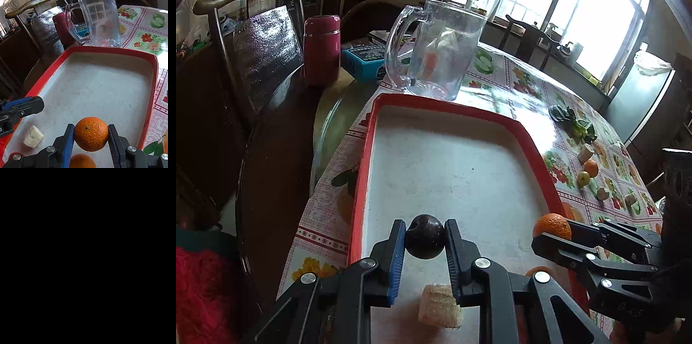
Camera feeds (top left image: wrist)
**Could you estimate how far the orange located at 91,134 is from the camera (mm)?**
It's 96mm away.

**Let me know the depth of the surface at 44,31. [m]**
It's roughly 0.593m from the lens.

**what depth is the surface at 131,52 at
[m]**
0.212m from the camera.

